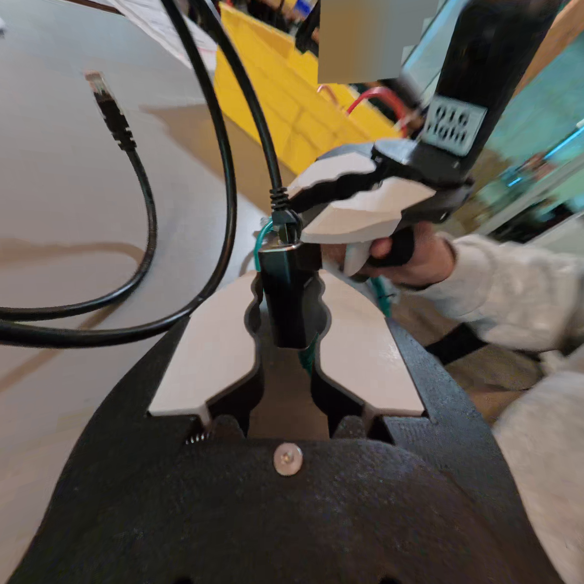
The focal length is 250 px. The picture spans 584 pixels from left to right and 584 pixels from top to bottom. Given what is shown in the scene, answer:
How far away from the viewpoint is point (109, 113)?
0.133 meters

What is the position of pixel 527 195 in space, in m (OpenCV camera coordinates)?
(2.868, -1.173, 2.987)

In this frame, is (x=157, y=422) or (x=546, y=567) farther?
(x=157, y=422)

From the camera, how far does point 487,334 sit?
325 mm

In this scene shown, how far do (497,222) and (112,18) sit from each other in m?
4.178

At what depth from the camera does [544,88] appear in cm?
407.8

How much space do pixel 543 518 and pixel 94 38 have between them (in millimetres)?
660

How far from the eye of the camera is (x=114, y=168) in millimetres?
207

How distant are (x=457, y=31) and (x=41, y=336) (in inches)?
9.65

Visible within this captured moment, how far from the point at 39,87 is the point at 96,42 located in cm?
15.8

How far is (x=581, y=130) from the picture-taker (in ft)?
13.017

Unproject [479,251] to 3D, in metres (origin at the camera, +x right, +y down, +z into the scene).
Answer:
(0.204, -0.044, 0.267)

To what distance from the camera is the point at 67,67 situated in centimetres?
24.9

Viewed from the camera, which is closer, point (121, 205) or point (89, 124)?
point (121, 205)

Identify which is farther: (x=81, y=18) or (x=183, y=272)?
(x=81, y=18)

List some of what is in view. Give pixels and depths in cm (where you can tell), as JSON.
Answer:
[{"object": "small black switch", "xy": [286, 303], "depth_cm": 12.7}, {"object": "black ethernet plug", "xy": [283, 221], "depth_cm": 12.6}, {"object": "grey table", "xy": [63, 189], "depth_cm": 17.4}, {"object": "green cable", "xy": [262, 240]}]

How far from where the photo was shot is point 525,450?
20.9 centimetres

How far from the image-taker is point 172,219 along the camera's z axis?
20.8 centimetres
